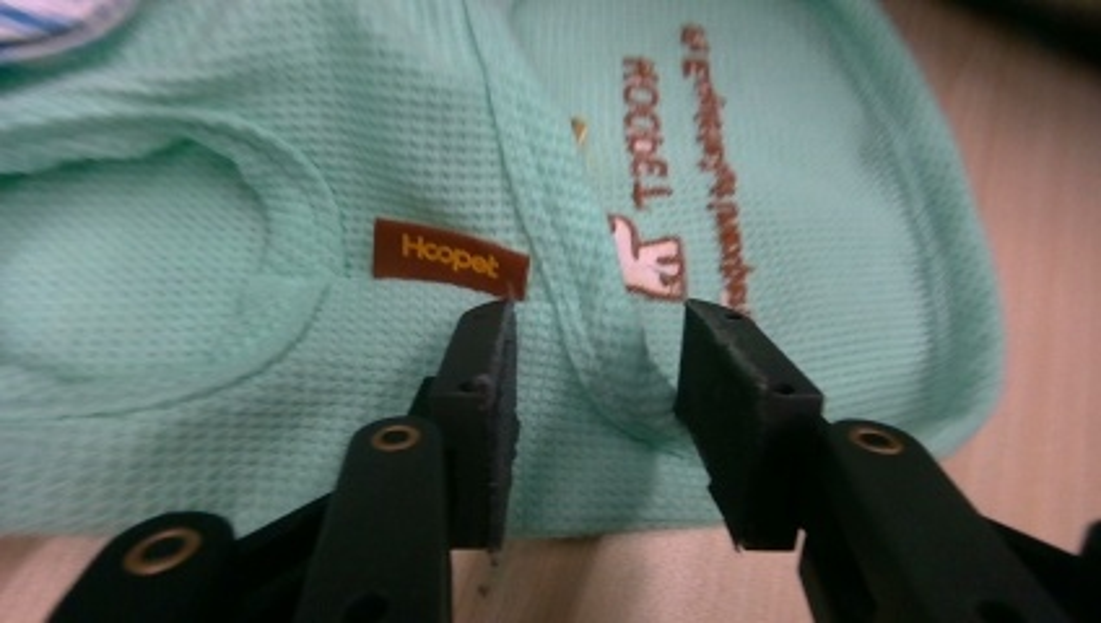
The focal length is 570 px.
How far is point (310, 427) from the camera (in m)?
0.090
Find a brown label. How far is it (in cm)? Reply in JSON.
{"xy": [450, 247], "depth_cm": 10.0}
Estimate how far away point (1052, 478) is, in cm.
13.2
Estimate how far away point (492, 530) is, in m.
0.073
